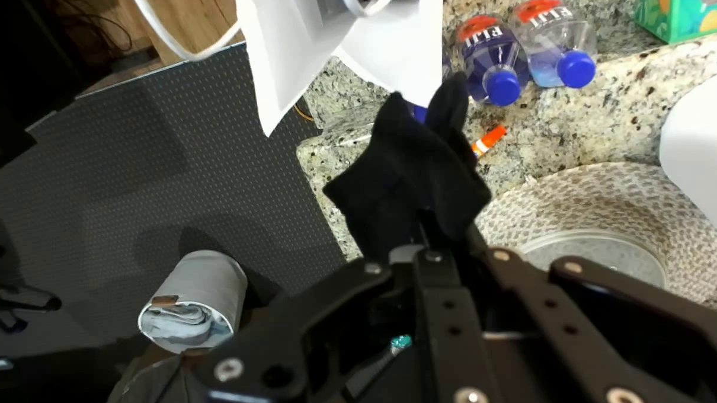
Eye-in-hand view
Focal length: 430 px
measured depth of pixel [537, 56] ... 0.44 meters
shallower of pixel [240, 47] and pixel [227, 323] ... pixel [240, 47]
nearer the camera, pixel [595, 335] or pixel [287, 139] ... pixel [595, 335]
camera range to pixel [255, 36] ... 0.26 meters
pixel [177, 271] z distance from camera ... 1.98 meters
